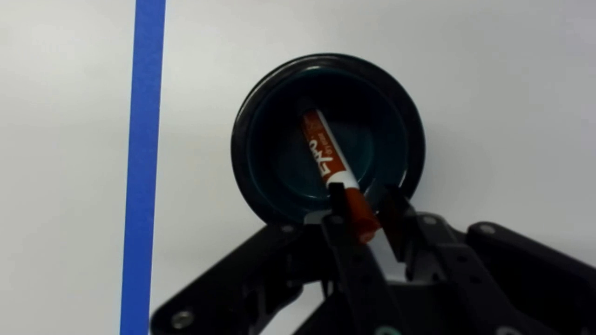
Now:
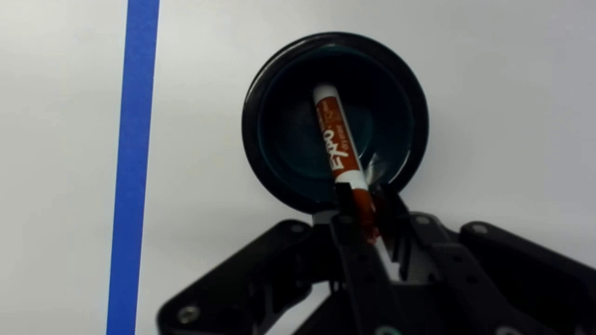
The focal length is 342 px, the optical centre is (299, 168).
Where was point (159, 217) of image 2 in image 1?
[168, 242]
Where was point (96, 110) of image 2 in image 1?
[106, 140]
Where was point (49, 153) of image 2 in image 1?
[63, 183]
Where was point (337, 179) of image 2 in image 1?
moved
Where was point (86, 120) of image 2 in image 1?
[97, 150]
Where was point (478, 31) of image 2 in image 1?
[477, 45]
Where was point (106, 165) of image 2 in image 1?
[116, 193]
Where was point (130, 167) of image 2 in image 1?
[138, 194]
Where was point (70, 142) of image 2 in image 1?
[82, 172]
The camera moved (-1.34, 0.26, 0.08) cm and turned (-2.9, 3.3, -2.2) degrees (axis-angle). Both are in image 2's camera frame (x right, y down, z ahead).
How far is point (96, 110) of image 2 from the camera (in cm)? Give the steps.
In image 1: (106, 140)
Lens distortion: small
With the camera's turn undone = (106, 140) rotated by (2.9, -3.3, 2.2) degrees = (79, 113)
Disparity in x = 79 − 96 = -17 px
Pixels from centre = 79 − 299 = -220 px
Depth = (focal length × move right − pixels from centre × move ahead) ÷ disparity = (342 × (-1.34) − (-220) × 0.08) ÷ (-17) = (-458.28 − (-17.6)) ÷ (-17) = -440.68 ÷ (-17) = 25.9 cm
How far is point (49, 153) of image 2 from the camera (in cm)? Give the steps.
In image 1: (63, 183)
Lens distortion: small
With the camera's turn undone = (63, 183) rotated by (2.9, -3.3, 2.2) degrees = (33, 156)
Disparity in x = 33 − 49 = -16 px
Pixels from centre = 33 − 299 = -266 px
Depth = (focal length × move right − pixels from centre × move ahead) ÷ disparity = (342 × (-1.34) − (-266) × 0.08) ÷ (-16) = (-458.28 − (-21.28)) ÷ (-16) = -437 ÷ (-16) = 27.3 cm
